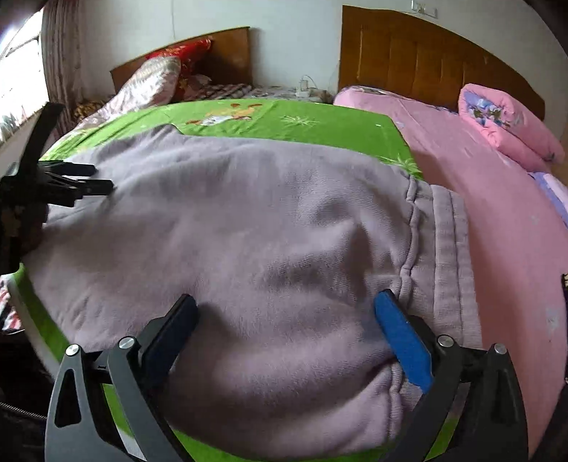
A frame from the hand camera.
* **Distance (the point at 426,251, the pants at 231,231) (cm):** 14
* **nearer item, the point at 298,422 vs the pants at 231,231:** point at 298,422
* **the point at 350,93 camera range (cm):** 88
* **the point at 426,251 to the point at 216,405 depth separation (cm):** 5
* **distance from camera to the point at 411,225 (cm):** 14
